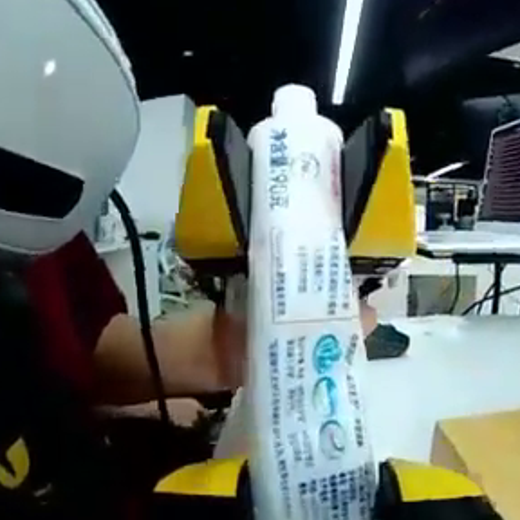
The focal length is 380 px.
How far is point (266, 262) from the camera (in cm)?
10.4
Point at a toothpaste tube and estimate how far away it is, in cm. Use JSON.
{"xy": [313, 459], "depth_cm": 9.6}
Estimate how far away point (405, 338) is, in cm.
41.0
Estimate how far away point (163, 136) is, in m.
3.71
